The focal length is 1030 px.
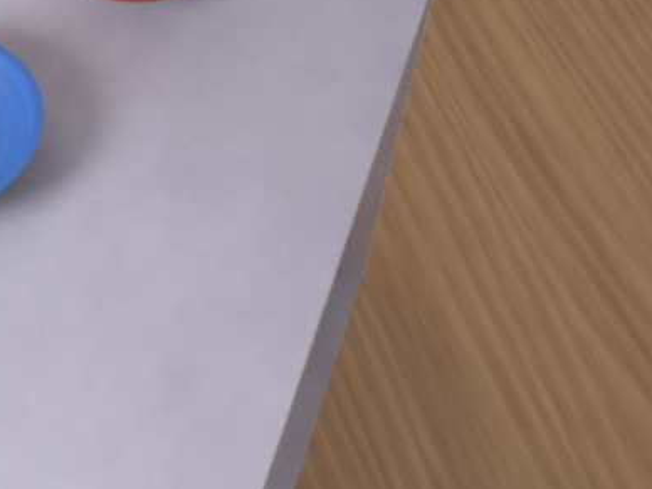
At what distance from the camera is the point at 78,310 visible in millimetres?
324

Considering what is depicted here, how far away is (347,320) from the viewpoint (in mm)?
640

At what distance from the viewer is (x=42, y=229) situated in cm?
33.8

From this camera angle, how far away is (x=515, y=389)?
0.64 meters

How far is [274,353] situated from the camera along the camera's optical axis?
0.32 metres

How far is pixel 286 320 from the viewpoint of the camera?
330mm

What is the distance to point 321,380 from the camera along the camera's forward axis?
0.62m

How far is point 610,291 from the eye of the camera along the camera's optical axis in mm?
679

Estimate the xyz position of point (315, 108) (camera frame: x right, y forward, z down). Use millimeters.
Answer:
(-4, 376, -50)

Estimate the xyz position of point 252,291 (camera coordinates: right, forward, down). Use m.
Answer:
(-0.024, 0.334, 0.015)

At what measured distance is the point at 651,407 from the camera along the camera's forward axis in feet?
2.09
